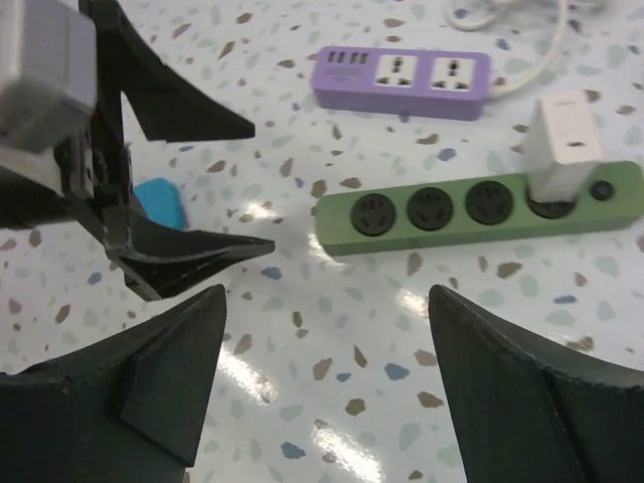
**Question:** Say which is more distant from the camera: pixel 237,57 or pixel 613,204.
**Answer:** pixel 237,57

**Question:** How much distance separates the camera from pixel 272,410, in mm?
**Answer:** 321 millimetres

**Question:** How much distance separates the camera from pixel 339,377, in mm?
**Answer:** 317 millimetres

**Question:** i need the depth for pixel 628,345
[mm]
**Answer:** 283 millimetres

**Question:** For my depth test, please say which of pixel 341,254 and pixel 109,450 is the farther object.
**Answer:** pixel 341,254

